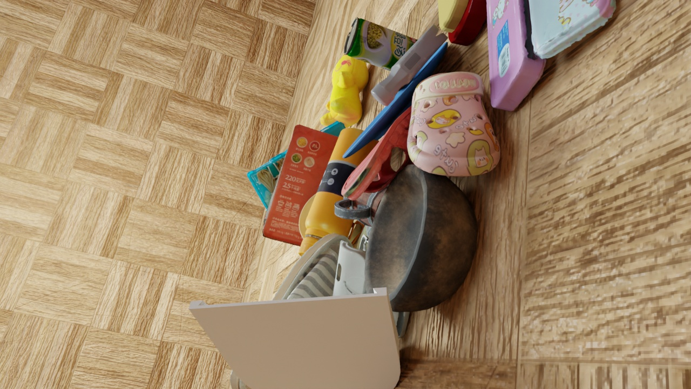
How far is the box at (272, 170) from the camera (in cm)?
105.9
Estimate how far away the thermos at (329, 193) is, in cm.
83.8
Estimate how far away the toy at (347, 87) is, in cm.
116.2
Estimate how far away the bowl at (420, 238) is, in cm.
54.8
